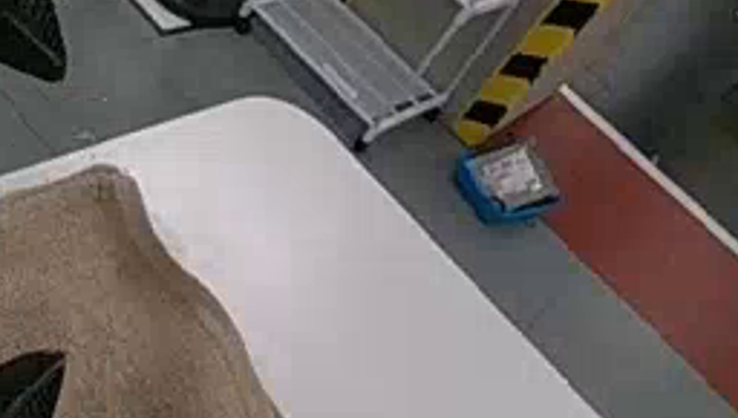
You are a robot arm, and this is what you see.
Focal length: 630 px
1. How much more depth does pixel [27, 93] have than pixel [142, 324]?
1085 millimeters
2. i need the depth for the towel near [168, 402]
207 millimeters
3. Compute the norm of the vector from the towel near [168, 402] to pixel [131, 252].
59 millimeters
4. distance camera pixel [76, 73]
1408 millimeters
